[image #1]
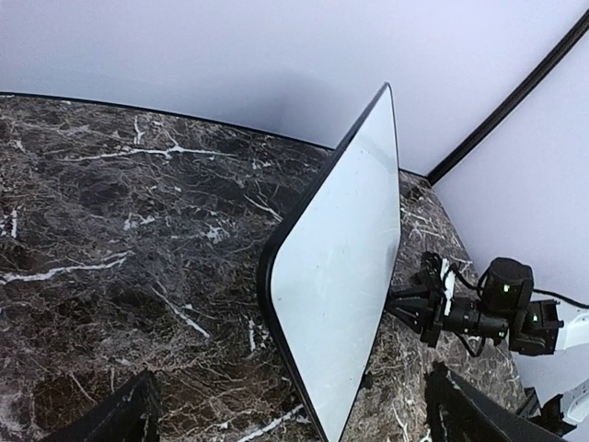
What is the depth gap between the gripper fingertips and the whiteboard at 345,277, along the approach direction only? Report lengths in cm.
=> Still 15.3 cm.
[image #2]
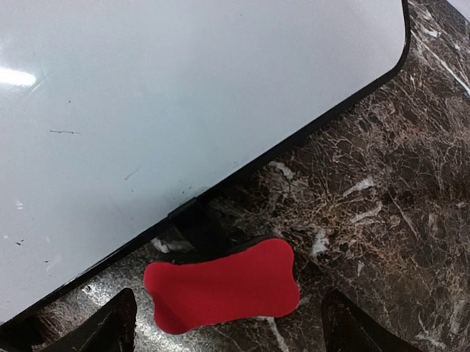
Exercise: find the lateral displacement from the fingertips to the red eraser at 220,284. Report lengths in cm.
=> 0.4 cm to the left, roughly.
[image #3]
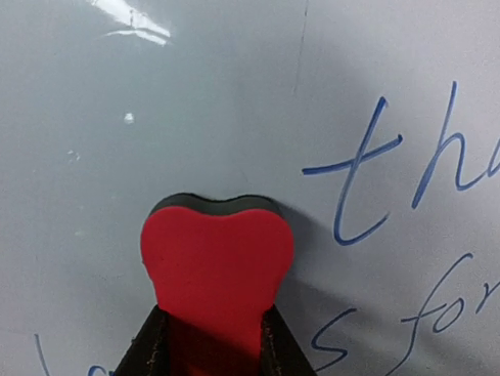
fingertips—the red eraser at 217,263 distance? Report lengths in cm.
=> I'd put it at 2.4 cm.
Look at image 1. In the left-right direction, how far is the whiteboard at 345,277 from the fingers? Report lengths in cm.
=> 4.5 cm to the right, roughly.
